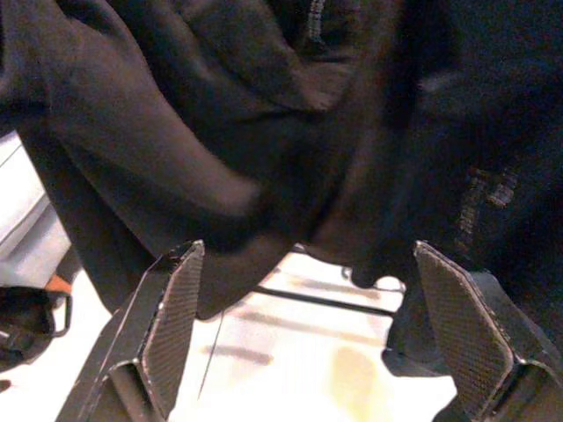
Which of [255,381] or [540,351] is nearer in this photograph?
[540,351]

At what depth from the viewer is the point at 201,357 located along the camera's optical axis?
0.81 meters

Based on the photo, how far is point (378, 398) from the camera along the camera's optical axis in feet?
2.44

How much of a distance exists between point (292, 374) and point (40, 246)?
0.67 meters

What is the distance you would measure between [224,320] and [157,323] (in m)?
0.83

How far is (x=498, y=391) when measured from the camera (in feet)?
0.24

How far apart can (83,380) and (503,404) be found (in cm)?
8.4

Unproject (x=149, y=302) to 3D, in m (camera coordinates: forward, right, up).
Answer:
(0.078, -0.029, -0.021)

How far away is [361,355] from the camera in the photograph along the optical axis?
2.612 ft

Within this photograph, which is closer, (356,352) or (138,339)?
(138,339)

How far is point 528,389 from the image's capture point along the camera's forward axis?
69 millimetres

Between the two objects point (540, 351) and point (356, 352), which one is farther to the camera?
point (356, 352)

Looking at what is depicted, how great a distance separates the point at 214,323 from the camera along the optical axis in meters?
0.85

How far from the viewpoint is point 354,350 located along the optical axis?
0.80m

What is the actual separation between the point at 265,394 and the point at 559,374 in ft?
2.59

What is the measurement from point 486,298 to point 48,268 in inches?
42.21

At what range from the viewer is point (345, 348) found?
0.81m

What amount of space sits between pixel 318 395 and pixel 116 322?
0.78 metres

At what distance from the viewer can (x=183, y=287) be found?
8.9 cm

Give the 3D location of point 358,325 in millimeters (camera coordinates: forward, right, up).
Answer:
(834, 184, -280)

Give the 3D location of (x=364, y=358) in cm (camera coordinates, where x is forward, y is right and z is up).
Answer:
(79.2, 18.9, -33.9)
